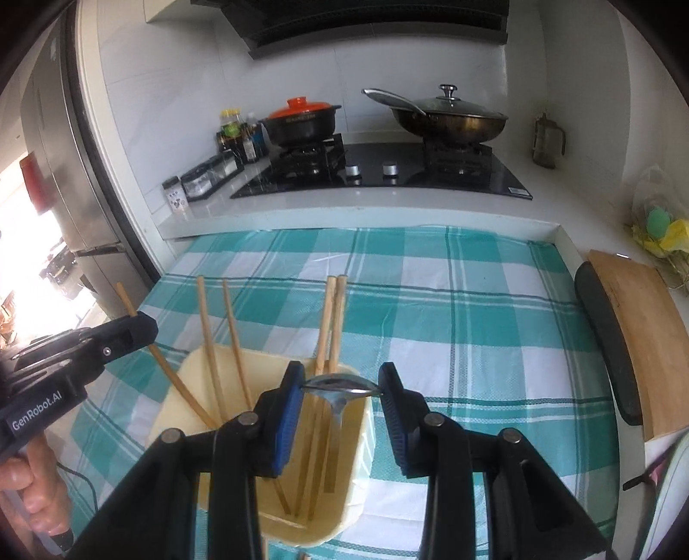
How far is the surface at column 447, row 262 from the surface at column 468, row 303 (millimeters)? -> 95 mm
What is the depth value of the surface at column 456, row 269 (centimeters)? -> 40.2 cm
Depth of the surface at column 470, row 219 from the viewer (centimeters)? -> 43.5 cm
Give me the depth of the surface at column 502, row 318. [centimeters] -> 31.9 cm
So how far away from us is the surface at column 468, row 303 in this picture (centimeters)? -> 35.0 cm
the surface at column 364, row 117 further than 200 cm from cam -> No
